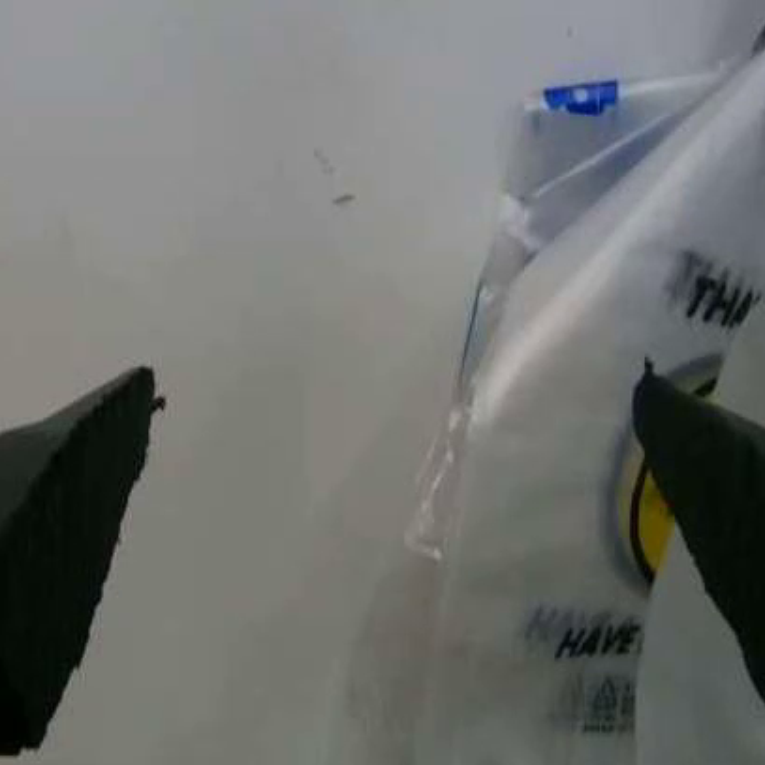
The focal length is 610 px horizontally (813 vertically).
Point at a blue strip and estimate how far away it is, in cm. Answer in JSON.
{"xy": [583, 96], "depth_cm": 34.6}
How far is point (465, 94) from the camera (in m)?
0.353
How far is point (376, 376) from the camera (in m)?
0.383
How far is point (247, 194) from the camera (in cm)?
35.9
